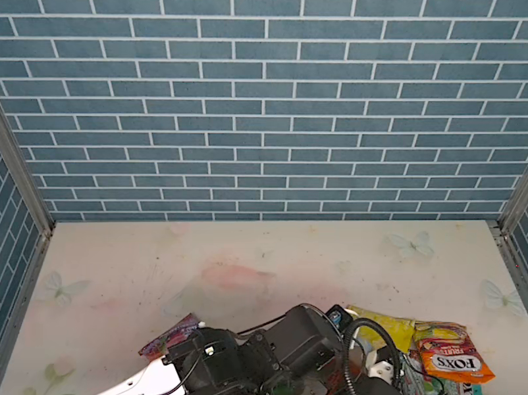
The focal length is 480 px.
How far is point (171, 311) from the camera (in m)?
1.065
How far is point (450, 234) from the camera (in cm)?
121.9
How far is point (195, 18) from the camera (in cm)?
88.1
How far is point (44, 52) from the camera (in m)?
0.932
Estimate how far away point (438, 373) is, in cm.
92.1
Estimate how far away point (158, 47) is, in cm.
92.2
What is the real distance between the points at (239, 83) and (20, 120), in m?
0.488
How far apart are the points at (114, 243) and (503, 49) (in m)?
0.945
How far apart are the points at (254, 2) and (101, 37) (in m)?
0.293
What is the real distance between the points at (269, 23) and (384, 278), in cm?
60.1
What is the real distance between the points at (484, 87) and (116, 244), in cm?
89.7
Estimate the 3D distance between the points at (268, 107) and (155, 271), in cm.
45.4
